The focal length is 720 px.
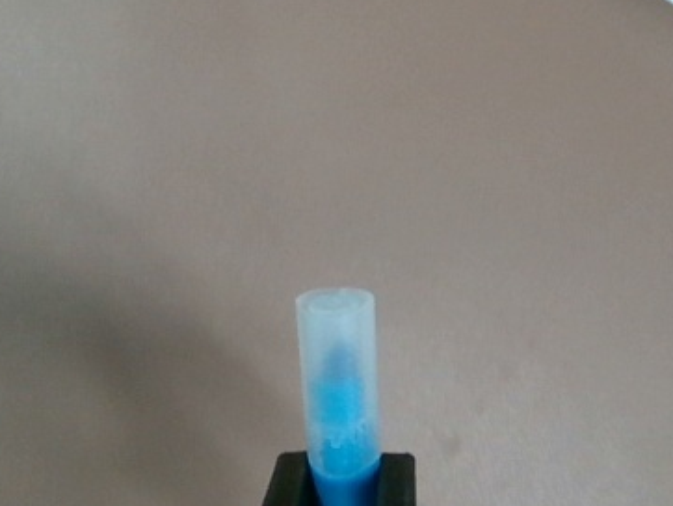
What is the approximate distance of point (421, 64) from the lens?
387 mm

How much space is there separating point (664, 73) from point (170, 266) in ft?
0.959

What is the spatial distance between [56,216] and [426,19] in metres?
0.219

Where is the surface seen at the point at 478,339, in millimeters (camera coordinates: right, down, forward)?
(74, 44, 368)

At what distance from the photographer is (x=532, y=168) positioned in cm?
38.2

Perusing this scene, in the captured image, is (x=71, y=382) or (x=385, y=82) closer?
(x=71, y=382)

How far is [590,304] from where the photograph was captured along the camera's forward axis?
37.3 centimetres

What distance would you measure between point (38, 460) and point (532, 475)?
0.239 metres

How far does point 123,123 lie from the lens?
374mm

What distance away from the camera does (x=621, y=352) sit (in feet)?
1.215

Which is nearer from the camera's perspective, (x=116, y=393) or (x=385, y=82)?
(x=116, y=393)

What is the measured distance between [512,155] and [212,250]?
0.165 m

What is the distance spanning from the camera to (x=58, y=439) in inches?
13.83

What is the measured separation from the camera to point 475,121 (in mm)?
384

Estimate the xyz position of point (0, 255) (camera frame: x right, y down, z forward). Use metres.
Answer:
(-0.162, 0.001, 0.362)

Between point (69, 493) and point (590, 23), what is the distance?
365 mm

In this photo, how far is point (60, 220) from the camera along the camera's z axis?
0.365 metres

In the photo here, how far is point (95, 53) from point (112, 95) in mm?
25

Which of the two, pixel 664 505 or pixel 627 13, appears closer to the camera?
pixel 664 505

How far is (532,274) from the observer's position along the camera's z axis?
0.374 m

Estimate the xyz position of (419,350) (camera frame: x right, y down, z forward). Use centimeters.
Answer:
(4.2, 4.9, 36.6)
